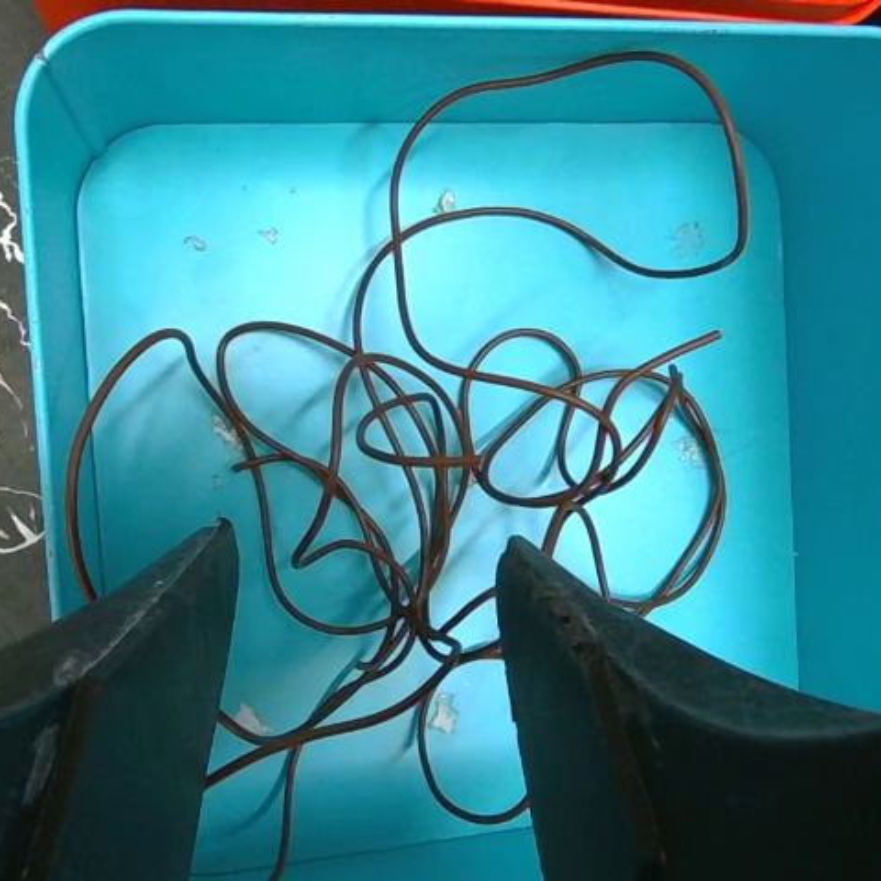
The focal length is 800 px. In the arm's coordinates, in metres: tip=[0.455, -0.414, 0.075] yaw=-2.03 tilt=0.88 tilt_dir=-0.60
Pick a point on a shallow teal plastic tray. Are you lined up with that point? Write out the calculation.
Shallow teal plastic tray: at (211, 127)
Where the gripper would land if lowered vertically: (328, 518)
Error right in the image ≈ -0.030 m
Error up in the image ≈ 0.094 m
Image right, in the arm's axes = (cos(yaw), sin(yaw)) = (cos(-2.03), sin(-2.03)) = (-0.443, -0.896)
Image up, in the arm's axes = (-sin(yaw), cos(yaw)) = (0.896, -0.443)
Move = error right * image right + error up * image up = -0.030 * (-0.443, -0.896) + 0.094 * (0.896, -0.443) = (0.098, -0.015) m
Goal = tip + move = (0.455, -0.414) + (0.098, -0.015) = (0.553, -0.429) m
Distance to move = sqrt(0.098^2 + (-0.015)^2) = 0.099 m
Lined up (within 0.02 m)? 0.099 >= 0.02, so no
